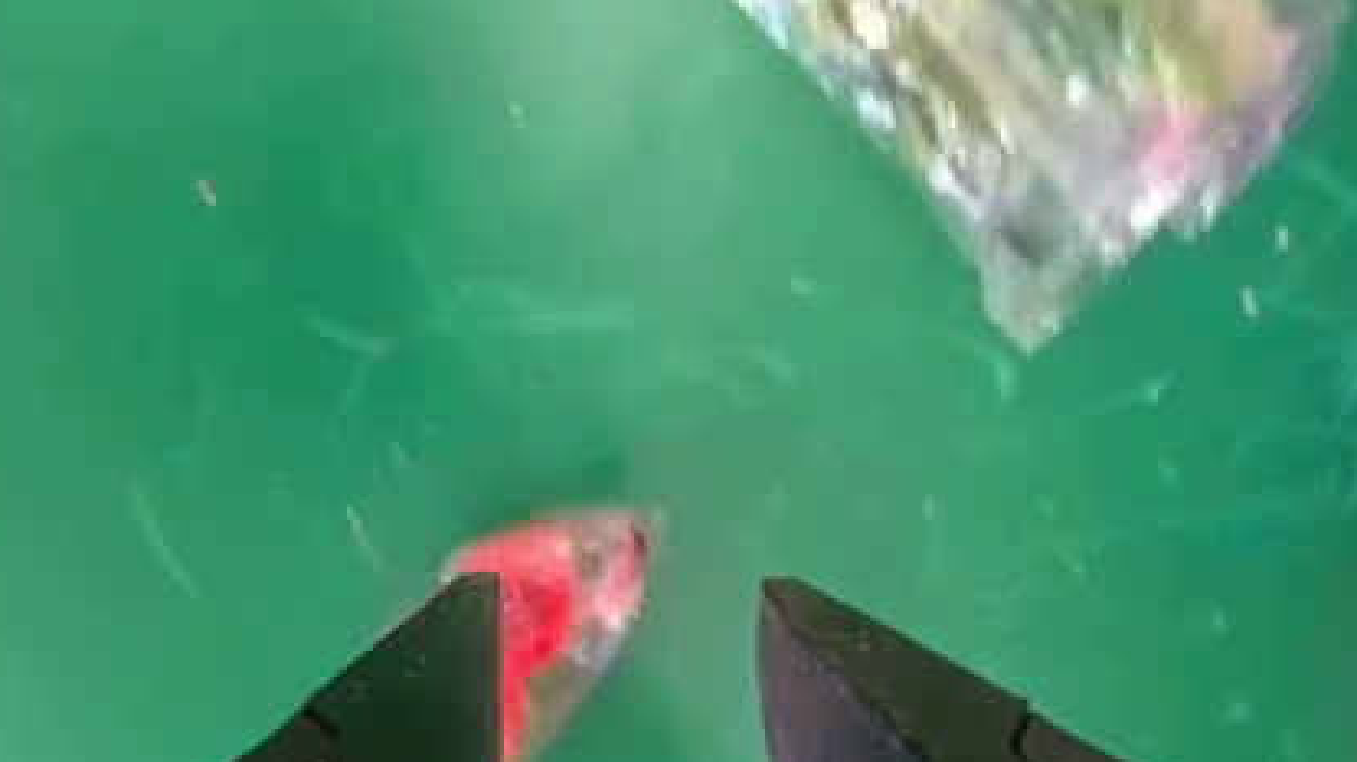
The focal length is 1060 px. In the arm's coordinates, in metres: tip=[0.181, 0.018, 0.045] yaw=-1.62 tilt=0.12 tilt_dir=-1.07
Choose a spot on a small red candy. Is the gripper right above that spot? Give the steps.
Small red candy: at (547, 600)
Going straight down, the gripper lands at: (571, 465)
Offset right in the image ≈ -0.004 m
Offset up in the image ≈ -0.015 m
Image right, in the arm's axes = (cos(yaw), sin(yaw)) = (cos(-1.62), sin(-1.62)) = (-0.049, -0.999)
Image up, in the arm's axes = (-sin(yaw), cos(yaw)) = (0.999, -0.049)
Move = offset right × image right + offset up × image up = -0.004 × (-0.049, -0.999) + (-0.015) × (0.999, -0.049) = (-0.015, 0.005) m
Goal = tip + move = (0.181, 0.018) + (-0.015, 0.005) = (0.166, 0.023) m
Length of the move = √((-0.015)² + 0.005²) = 0.016 m
Lined up (within 0.02 m)? 0.016 < 0.02, so yes
